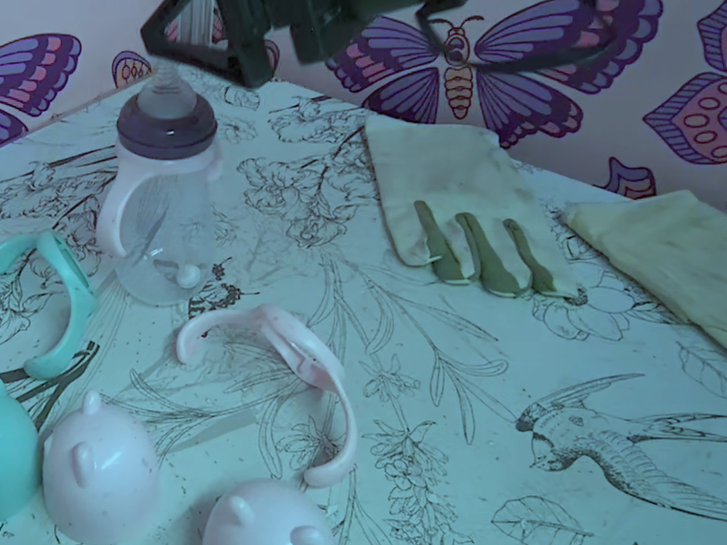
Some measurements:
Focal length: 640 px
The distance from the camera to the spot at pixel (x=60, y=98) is 68.1 cm.
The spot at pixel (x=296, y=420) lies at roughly 43.5 cm from the camera.
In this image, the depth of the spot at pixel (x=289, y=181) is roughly 65.0 cm.
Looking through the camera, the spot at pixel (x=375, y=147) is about 71.7 cm away.
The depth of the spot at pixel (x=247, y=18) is 29.8 cm.
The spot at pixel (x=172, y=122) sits 39.7 cm from the camera.
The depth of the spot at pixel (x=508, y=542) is 41.0 cm.
